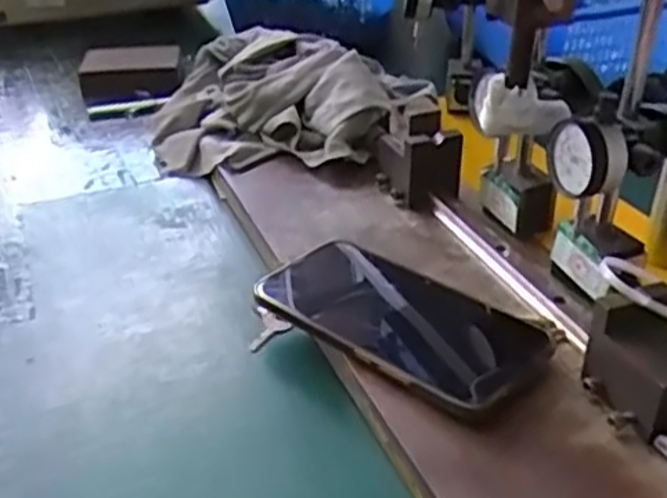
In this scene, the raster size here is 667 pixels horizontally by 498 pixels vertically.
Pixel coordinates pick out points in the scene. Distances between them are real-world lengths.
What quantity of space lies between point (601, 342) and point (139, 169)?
0.420 m

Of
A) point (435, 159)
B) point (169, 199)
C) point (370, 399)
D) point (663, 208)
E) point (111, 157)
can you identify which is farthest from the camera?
point (111, 157)

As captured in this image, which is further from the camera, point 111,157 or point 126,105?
point 126,105

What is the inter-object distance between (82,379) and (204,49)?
1.195 ft

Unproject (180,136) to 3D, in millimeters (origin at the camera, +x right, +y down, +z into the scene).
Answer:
(-127, -94, 693)

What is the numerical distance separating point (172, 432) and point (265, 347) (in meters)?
0.079

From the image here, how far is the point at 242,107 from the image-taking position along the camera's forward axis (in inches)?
26.72

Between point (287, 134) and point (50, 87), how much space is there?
1.198 ft

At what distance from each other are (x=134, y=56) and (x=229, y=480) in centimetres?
57.6

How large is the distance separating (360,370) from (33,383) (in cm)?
18.8

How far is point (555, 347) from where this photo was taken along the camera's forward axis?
0.439 meters

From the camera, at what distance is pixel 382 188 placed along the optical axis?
1.959 ft

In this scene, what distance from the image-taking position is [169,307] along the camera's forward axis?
0.531 metres

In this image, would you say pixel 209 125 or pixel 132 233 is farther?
pixel 209 125

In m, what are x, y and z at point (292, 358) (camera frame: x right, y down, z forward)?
(-0.024, 0.064, 0.486)

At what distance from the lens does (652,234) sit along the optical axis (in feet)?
1.675

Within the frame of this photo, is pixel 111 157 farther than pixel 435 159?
Yes

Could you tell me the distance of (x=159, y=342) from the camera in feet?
1.637

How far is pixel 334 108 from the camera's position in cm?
63.7

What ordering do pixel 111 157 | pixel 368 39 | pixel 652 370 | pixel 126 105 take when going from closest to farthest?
pixel 652 370 < pixel 111 157 < pixel 126 105 < pixel 368 39

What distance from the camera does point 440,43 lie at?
69.0 centimetres

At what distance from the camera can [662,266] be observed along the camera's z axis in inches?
20.30

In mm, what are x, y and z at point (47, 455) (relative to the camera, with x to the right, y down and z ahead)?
(-144, 104, 421)
